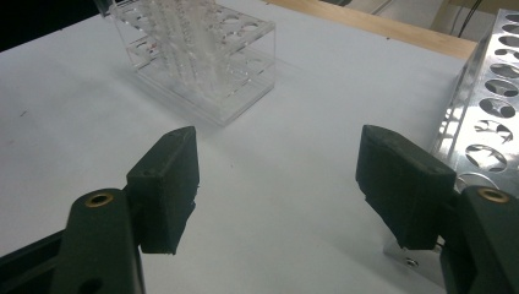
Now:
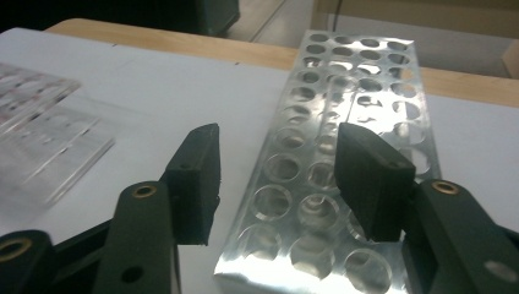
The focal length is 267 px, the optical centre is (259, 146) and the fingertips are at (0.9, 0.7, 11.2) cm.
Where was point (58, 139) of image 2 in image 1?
[239, 72]
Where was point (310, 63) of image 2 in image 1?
[509, 42]
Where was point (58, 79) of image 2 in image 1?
[256, 19]
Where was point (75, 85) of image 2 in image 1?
[271, 27]
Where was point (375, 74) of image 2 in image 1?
out of view
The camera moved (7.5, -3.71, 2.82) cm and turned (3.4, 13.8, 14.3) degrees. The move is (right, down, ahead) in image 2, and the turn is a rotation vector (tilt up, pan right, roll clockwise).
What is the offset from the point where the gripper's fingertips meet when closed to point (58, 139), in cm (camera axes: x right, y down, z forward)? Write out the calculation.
Match in image 1: (239, 72)
Lens distortion: small
With the camera's turn undone = (239, 72) rotated by (-3.4, -13.8, -14.3) degrees = (156, 101)
Disparity in x = 156 - 58 = 98 px
Pixels from centre = 156 - 259 = -103 px
Depth = (focal length * move right - pixels from centre * move ahead) / disparity = (267 * 7.5 - (-103) * 2.82) / 98 = (2002.5 - (-290.46)) / 98 = 2292.96 / 98 = 23.4 cm
Right of the camera ≈ -17.8 cm
Down from the camera ≈ -0.7 cm
Offset = (right, down, depth) - fingertips = (-17.8, -0.7, 23.4) - (0.9, 0.7, 11.2) = (-18.7, -1.4, 12.2) cm
Between the fingers? no
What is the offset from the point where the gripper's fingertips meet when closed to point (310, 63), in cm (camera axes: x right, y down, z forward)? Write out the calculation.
Match in image 1: (509, 42)
Lens distortion: small
With the camera's turn undone = (509, 42) rotated by (-3.4, -13.8, -14.3) degrees = (381, 33)
Disparity in x = 381 - 310 = 71 px
Pixels from centre = 381 - 259 = 122 px
Depth = (focal length * move right - pixels from centre * move ahead) / disparity = (267 * 7.5 - 122 * 2.82) / 71 = (2002.5 - 344.04) / 71 = 1658.46 / 71 = 23.4 cm
Right of the camera = (x - centre x) * depth / focal length = (310 - 259) * 23.4 / 267 = 4.5 cm
Down from the camera = (y - centre y) * depth / focal length = (63 - 146) * 23.4 / 267 = -7.3 cm
Offset = (right, down, depth) - fingertips = (4.5, -7.3, 23.4) - (0.9, 0.7, 11.2) = (3.6, -8.0, 12.2) cm
Between the fingers? no
